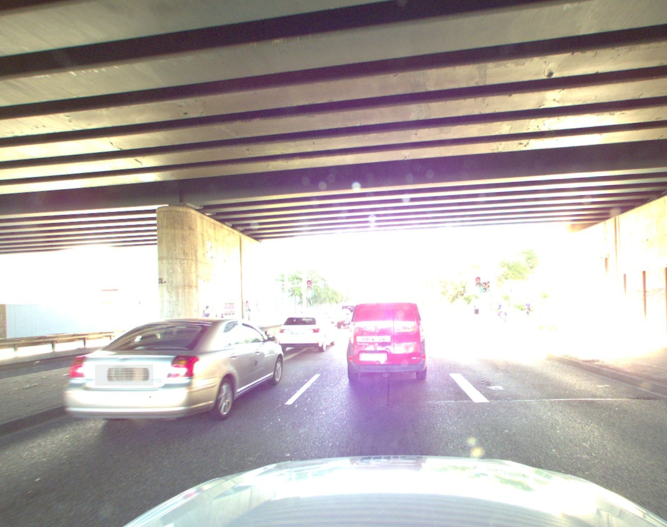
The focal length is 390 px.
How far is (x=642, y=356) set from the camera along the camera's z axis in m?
8.72

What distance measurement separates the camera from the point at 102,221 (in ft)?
57.8

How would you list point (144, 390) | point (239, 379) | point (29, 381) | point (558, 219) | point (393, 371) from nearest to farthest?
1. point (144, 390)
2. point (239, 379)
3. point (393, 371)
4. point (29, 381)
5. point (558, 219)

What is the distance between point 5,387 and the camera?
797 centimetres

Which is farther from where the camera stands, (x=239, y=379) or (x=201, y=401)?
(x=239, y=379)

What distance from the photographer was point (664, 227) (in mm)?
10764

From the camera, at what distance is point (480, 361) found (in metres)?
10.5

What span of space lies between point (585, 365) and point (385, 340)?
5.25 m

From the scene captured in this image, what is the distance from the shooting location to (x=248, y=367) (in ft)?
21.4

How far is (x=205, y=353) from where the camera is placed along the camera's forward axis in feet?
17.6

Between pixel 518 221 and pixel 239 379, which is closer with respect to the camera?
pixel 239 379

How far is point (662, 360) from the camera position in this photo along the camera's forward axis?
26.5 feet

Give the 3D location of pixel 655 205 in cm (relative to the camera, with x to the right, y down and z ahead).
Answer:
(1022, -185, 1124)

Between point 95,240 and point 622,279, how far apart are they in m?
23.6

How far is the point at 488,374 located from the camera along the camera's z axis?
27.3 ft

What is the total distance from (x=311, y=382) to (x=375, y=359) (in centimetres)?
151

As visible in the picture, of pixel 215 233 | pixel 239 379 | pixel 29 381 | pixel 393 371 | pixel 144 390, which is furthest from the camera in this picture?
pixel 215 233

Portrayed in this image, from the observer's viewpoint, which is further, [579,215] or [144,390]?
[579,215]

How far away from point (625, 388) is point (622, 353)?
4110 millimetres

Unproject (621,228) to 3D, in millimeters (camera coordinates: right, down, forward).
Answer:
(10551, -1308, 13056)

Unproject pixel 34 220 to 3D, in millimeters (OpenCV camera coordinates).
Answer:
(-11482, -1486, 17171)

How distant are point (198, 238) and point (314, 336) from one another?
5.05m

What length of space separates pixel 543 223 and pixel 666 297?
7.09 m
